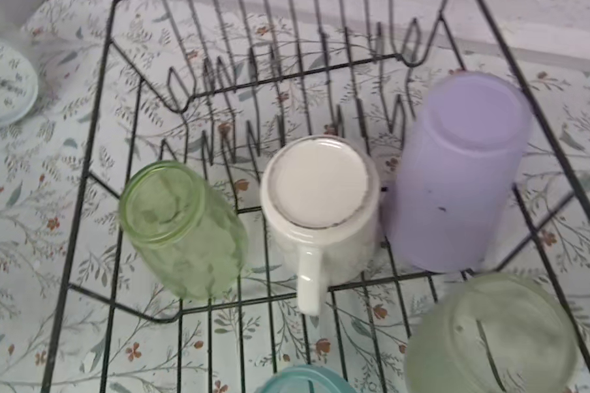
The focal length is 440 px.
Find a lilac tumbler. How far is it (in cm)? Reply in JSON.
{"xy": [470, 137], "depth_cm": 24.5}
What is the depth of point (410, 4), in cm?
51.7
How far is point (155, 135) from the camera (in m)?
0.497
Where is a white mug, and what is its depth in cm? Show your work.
Pixel: (322, 182)
Opposite edges: (275, 239), (379, 200)
Span in pixels = √((379 − 275)² + (239 − 200)²) = 111 px
Real span ≈ 7.3 cm
Distance from the camera = focal length × real span ÷ span in pixels = 440 × 7.3 ÷ 111 = 28.9 cm
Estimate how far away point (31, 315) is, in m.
0.410
